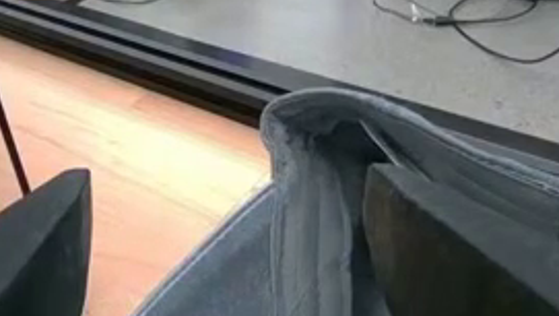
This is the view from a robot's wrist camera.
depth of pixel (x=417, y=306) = 0.094 meters
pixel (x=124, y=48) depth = 0.388 meters
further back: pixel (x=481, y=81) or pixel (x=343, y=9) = Pixel (x=343, y=9)
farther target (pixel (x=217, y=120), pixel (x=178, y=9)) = Pixel (x=178, y=9)
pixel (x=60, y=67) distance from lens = 0.395 meters
